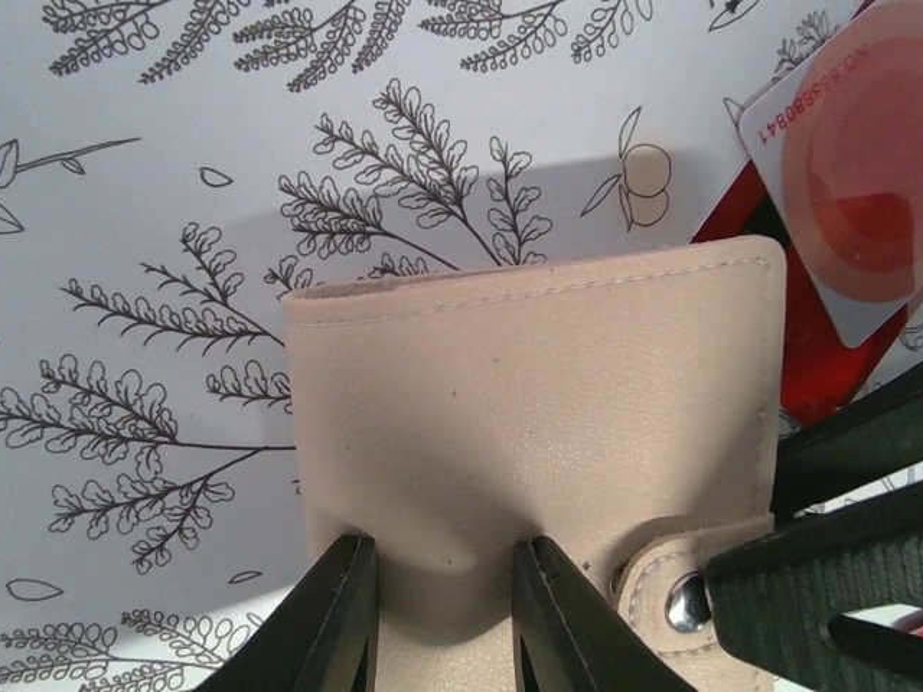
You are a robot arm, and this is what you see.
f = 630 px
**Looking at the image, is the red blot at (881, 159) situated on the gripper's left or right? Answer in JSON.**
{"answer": "right"}

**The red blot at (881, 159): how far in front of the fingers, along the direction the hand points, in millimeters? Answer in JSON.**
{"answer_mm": 49}

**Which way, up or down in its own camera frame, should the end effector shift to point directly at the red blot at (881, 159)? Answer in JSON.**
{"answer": "up"}

